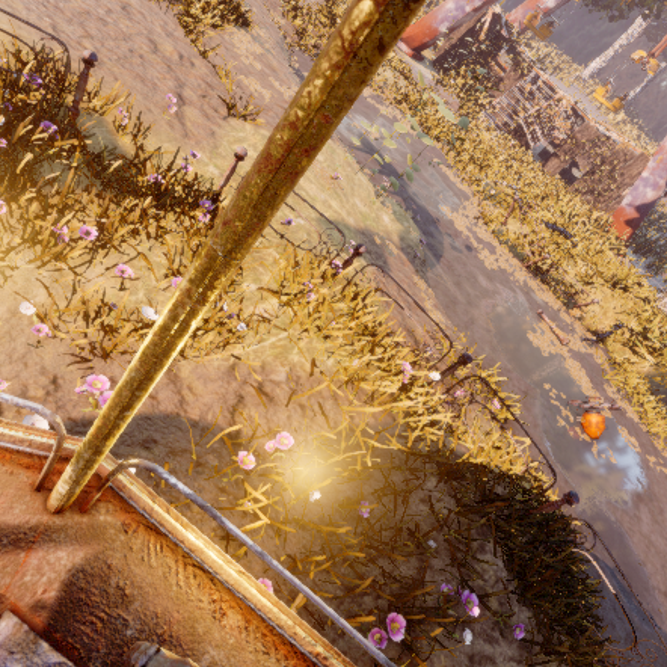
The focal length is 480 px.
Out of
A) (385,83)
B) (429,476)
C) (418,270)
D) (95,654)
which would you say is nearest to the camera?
(95,654)

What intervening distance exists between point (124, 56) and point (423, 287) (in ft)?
22.6

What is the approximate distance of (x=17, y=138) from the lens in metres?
4.71

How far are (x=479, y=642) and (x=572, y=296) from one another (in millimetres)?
13518

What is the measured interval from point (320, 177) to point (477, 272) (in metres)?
5.62

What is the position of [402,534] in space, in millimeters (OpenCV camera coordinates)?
(626, 1907, 4620)

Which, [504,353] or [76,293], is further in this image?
[504,353]

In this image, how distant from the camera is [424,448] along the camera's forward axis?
5.52 m

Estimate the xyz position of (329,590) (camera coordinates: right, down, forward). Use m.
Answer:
(-0.05, 2.06, 3.84)

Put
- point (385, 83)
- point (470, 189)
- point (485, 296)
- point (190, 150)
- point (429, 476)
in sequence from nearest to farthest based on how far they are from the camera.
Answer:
point (429, 476) < point (190, 150) < point (485, 296) < point (470, 189) < point (385, 83)

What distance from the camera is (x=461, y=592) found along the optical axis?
13.9 feet

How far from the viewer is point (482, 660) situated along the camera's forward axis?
14.3ft

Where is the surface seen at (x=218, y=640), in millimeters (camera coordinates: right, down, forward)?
(-534, 1405, 2137)

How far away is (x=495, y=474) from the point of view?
5835 millimetres

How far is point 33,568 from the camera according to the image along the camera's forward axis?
6.19 ft

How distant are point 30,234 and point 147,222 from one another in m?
1.27

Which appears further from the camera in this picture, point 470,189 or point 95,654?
point 470,189

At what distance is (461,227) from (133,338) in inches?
487

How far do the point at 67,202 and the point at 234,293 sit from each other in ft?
6.39

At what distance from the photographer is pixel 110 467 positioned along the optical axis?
2217mm

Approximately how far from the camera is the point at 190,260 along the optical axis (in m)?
5.39

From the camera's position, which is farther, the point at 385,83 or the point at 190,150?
the point at 385,83

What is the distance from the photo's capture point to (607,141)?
26.7 m
